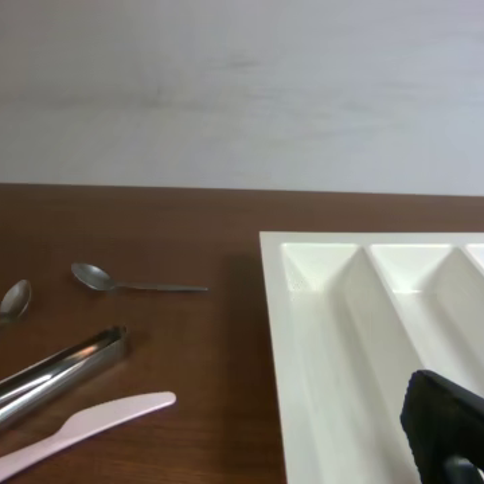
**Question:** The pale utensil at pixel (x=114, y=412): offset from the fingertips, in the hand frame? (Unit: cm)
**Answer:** Left by 5.8 cm, down by 16.1 cm, forward by 14.4 cm

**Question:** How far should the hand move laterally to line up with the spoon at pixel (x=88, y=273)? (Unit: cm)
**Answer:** Left by 11.0 cm

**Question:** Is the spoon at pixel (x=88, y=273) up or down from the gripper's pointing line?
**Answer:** Down

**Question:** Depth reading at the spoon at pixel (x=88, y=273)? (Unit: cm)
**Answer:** Roughly 42.2 cm

